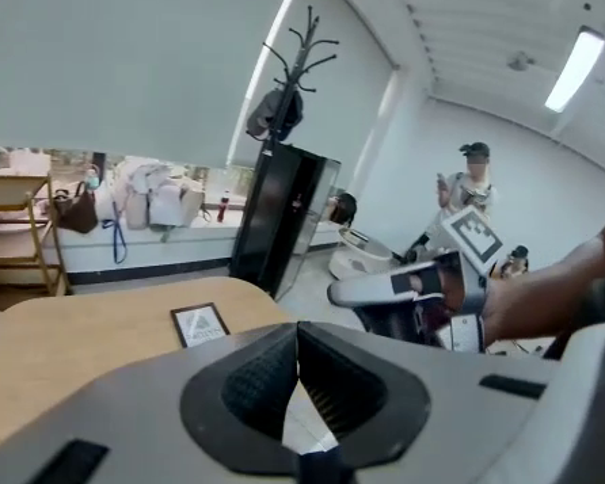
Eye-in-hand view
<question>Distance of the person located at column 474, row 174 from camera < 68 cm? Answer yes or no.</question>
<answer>No</answer>
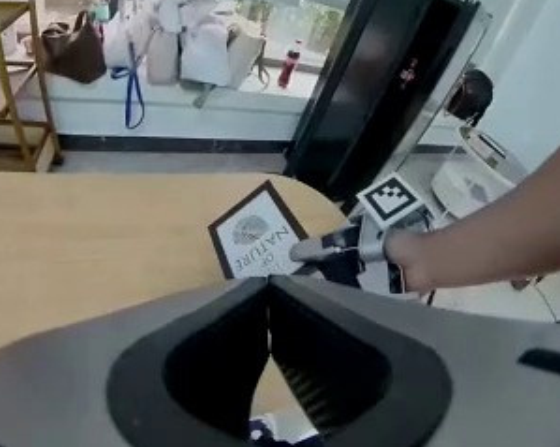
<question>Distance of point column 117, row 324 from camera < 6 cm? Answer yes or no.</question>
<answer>No</answer>
